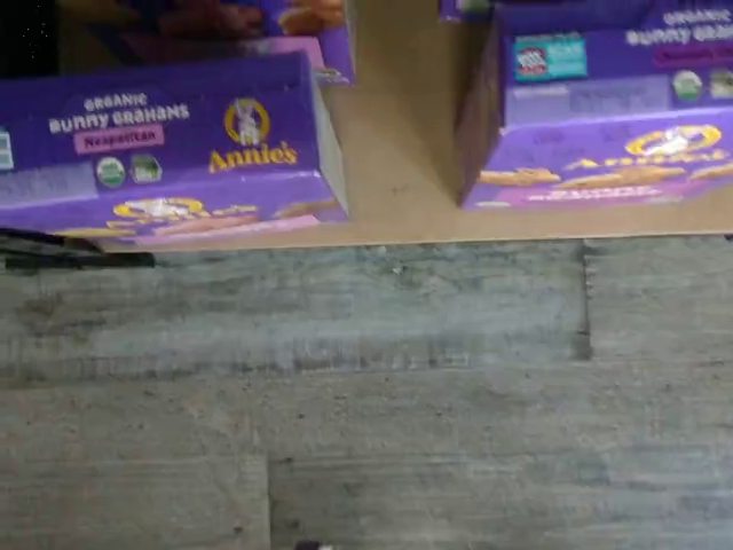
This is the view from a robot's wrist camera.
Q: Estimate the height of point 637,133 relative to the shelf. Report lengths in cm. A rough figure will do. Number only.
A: 18
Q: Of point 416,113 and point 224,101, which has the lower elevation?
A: point 416,113
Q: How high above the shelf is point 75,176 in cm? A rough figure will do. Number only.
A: 20
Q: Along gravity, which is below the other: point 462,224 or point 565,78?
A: point 462,224
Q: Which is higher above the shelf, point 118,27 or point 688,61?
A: point 688,61
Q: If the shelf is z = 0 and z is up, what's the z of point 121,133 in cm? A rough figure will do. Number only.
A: 20
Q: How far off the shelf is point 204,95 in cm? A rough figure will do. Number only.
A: 20
